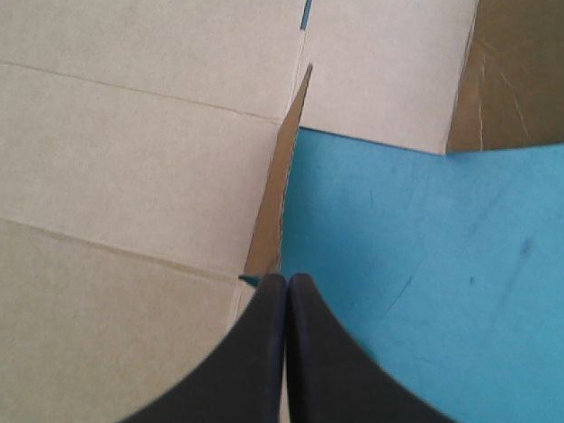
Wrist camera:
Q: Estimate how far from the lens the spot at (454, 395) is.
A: About 27.2 cm.
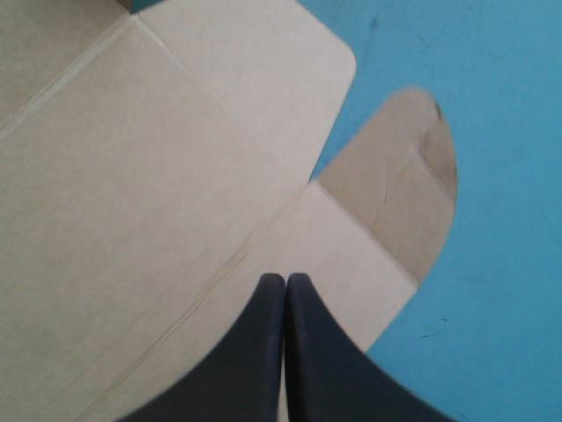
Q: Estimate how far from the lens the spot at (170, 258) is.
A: About 28.4 cm.
